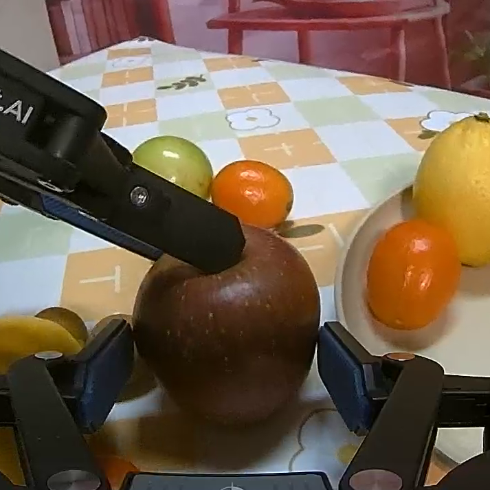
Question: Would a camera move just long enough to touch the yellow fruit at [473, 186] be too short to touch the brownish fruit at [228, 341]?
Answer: no

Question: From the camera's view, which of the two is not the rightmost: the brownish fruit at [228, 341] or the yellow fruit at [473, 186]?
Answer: the brownish fruit

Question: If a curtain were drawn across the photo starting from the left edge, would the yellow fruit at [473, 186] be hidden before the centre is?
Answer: no

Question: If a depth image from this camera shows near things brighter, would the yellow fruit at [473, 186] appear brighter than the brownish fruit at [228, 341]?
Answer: no

